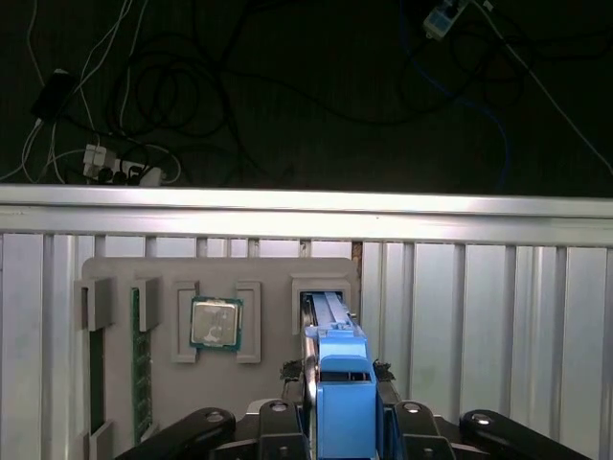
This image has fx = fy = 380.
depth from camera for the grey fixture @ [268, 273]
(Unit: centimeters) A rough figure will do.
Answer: 28 cm.
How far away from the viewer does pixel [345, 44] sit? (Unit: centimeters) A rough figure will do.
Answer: 110 cm.
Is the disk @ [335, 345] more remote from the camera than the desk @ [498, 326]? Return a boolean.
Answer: False
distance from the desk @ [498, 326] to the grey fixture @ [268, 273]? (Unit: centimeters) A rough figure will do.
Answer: 18 cm.
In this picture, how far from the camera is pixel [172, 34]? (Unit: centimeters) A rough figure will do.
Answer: 110 cm.
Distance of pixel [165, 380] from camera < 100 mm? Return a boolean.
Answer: False
